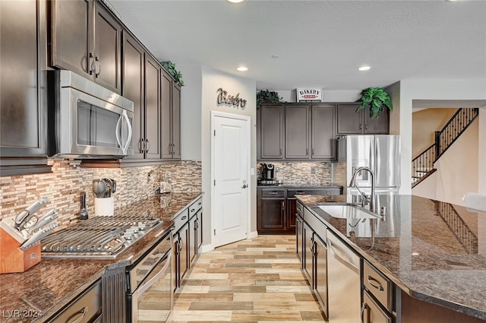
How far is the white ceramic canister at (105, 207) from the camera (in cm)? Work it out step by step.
Edges: (94, 206), (114, 206)
Physical size ≈ 16.9 cm
Apparent size = 114 − 94 = 20 px
Focal length ≈ 280 px
Depth = focal length × physical size ÷ apparent size = 280 × 16.9 ÷ 20 = 236.6 cm
